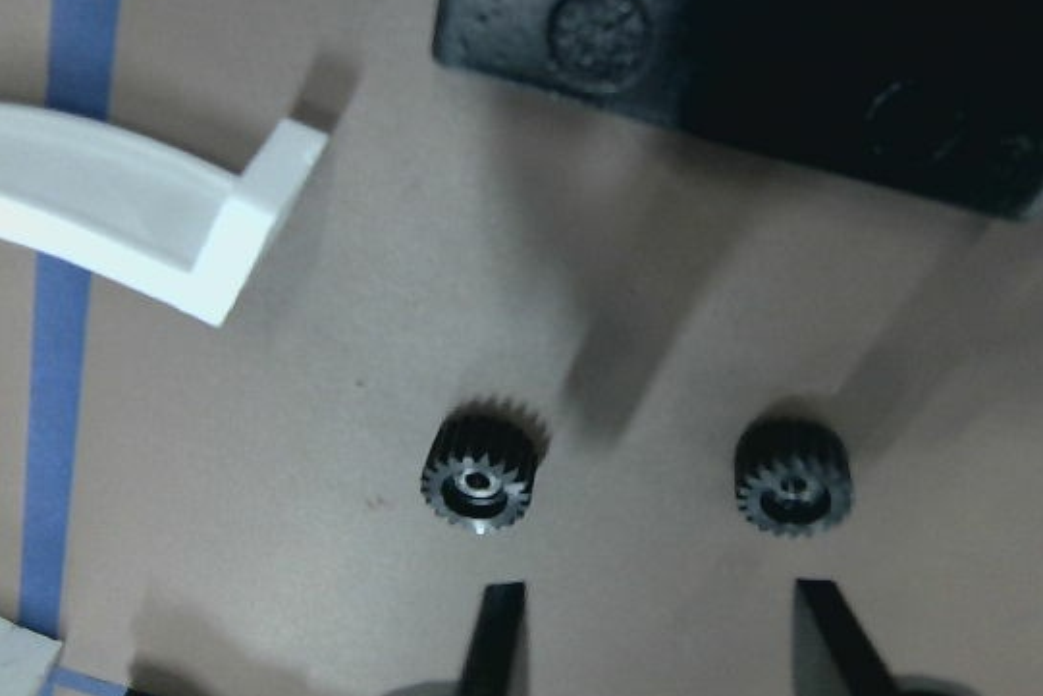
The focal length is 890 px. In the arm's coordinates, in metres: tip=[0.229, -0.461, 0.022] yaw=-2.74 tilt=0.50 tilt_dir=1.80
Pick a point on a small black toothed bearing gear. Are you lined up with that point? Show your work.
Small black toothed bearing gear: at (791, 463)
Going straight down, the gripper lands at: (662, 504)
Offset right in the image ≈ 0.024 m
Offset up in the image ≈ 0.023 m
Image right, in the arm's axes = (cos(yaw), sin(yaw)) = (cos(-2.74), sin(-2.74)) = (-0.920, -0.391)
Image up, in the arm's axes = (-sin(yaw), cos(yaw)) = (0.391, -0.920)
Move = offset right × image right + offset up × image up = 0.024 × (-0.920, -0.391) + 0.023 × (0.391, -0.920) = (-0.013, -0.031) m
New position = tip + move = (0.229, -0.461) + (-0.013, -0.031) = (0.216, -0.492) m
Length of the move = √((-0.013)² + (-0.031)²) = 0.034 m
Lined up (within 0.02 m)? 0.034 ≥ 0.02, so no
